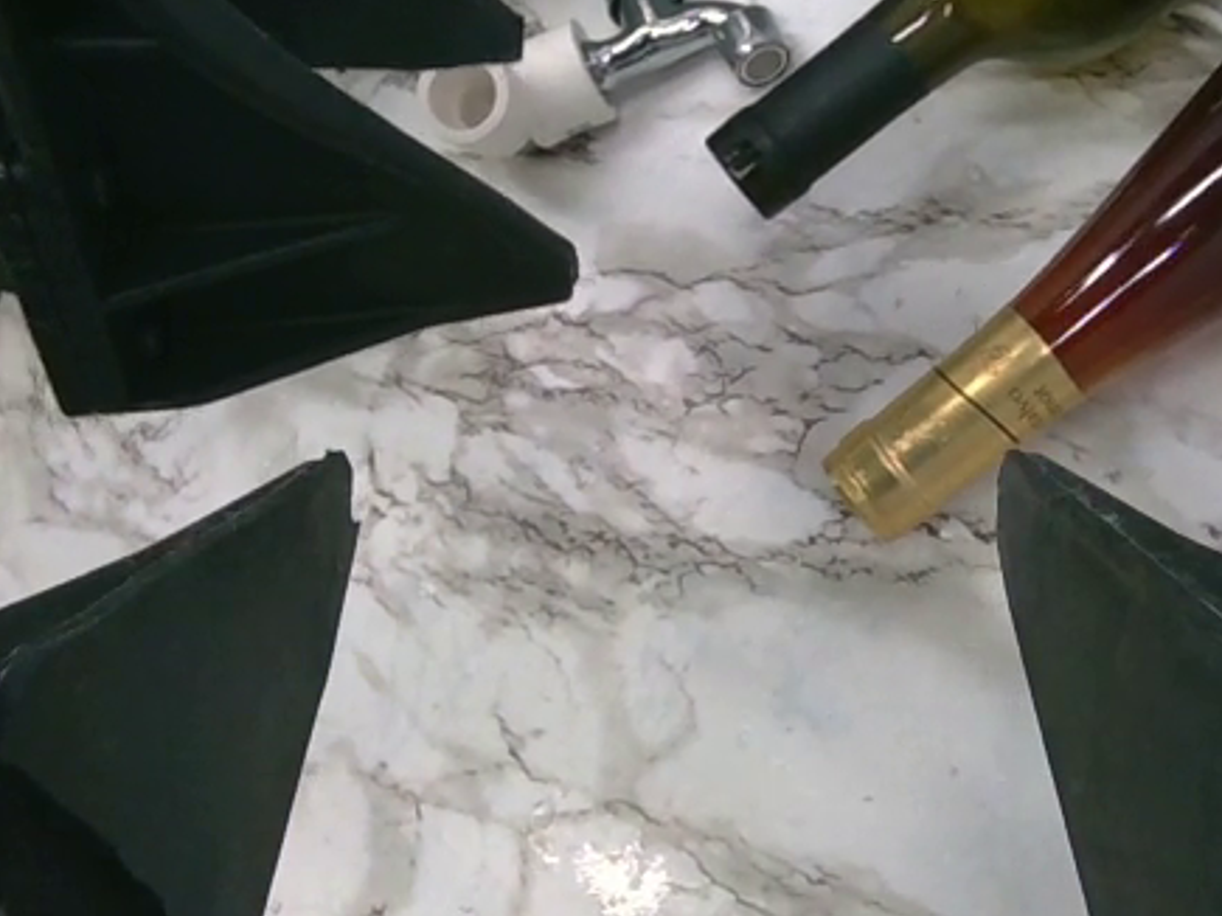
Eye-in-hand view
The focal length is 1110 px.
What's the overall length of the gold cap at [908, 459]?
39 mm
How wide is the gold cap at [908, 459], so I know how far to open the claw?
27 mm
Could you estimate how far the gold cap at [908, 459] is from the camera?
270 mm
